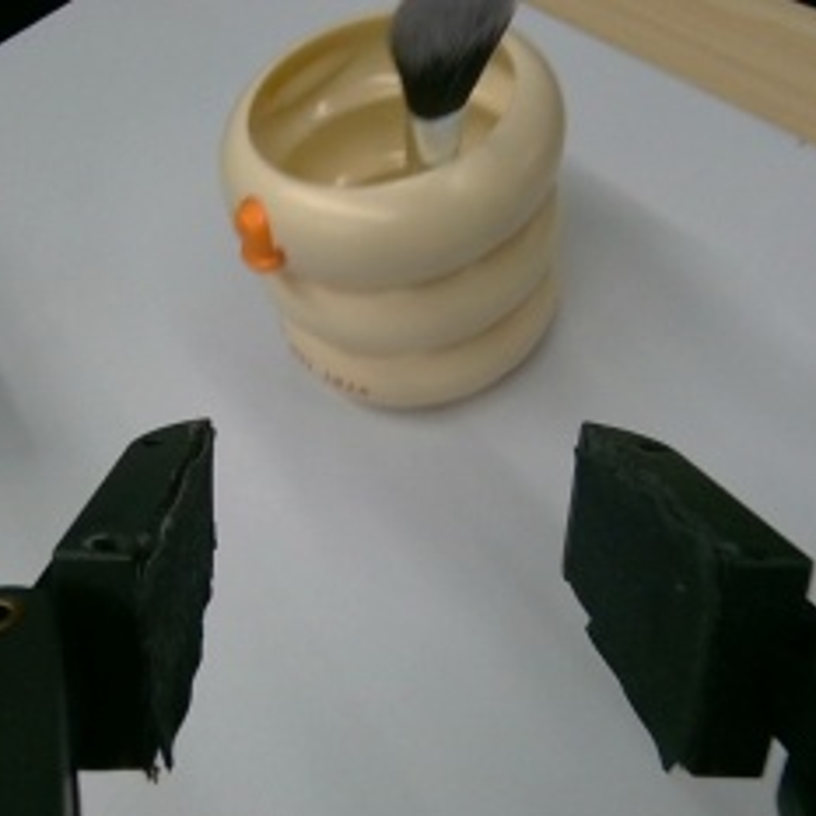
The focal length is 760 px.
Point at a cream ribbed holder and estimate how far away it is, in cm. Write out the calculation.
Pixel: (397, 253)
Edges: (228, 207), (553, 216)
Size in the image = √((553 − 228)² + (216 − 207)²) = 325 px
Physical size ≈ 9.5 cm
Depth = focal length × physical size ÷ size in the image = 760 × 9.5 ÷ 325 = 22.2 cm
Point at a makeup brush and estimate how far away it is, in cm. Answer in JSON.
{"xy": [450, 57], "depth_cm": 15.7}
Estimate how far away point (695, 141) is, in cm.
31.3
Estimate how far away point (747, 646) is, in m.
0.068
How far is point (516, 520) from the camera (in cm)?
24.6
